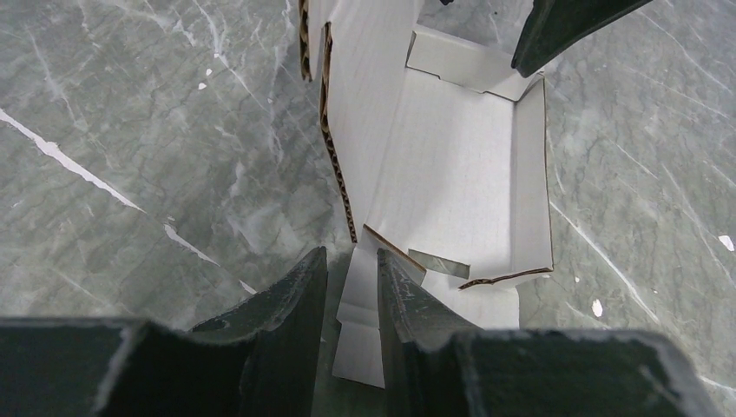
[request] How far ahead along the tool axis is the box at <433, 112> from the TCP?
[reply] The along-axis distance from the fingertips to the box at <433, 112> works out to 0.097 m.
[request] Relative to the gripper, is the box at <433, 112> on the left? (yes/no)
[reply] no
